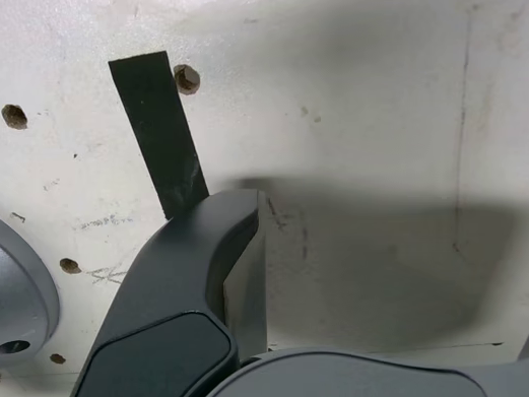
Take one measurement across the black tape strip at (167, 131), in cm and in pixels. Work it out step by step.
Physical size ~ 1.9 cm
Opposite edges: (137, 141), (188, 126)
Size in the image = sqrt((188 - 137)**2 + (141 - 126)**2) = 53 px
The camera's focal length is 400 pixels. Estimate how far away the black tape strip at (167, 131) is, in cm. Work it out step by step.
Distance = focal length * physical size / size in the image = 400 * 1.9 / 53 = 14.3 cm
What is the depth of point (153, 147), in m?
0.139
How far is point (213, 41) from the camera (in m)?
0.119
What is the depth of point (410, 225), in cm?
15.1
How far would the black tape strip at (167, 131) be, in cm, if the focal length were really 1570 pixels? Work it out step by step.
Distance = focal length * physical size / size in the image = 1570 * 1.9 / 53 = 56.3 cm
